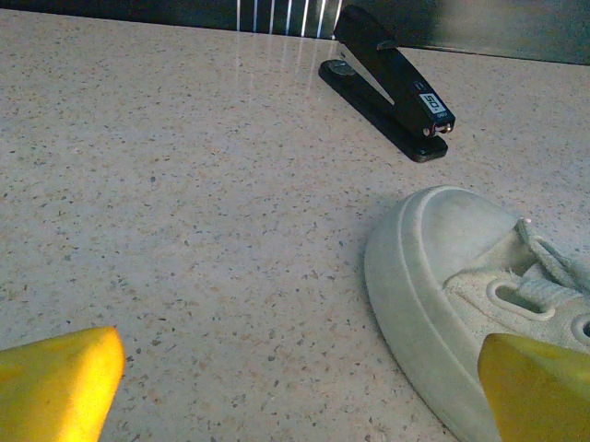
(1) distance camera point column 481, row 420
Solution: 5.6 inches
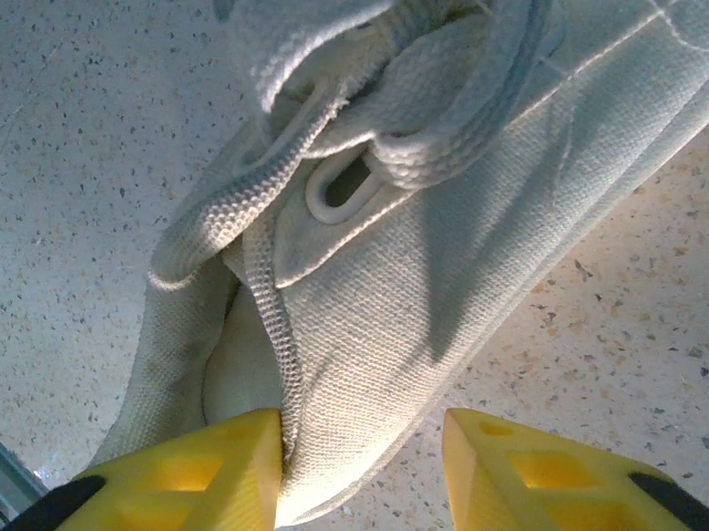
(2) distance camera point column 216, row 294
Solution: 3.7 inches
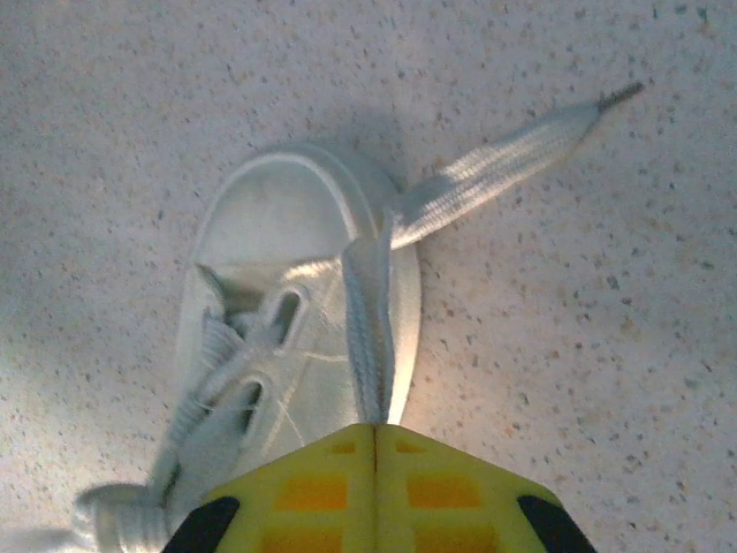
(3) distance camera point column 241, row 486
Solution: 2.6 inches
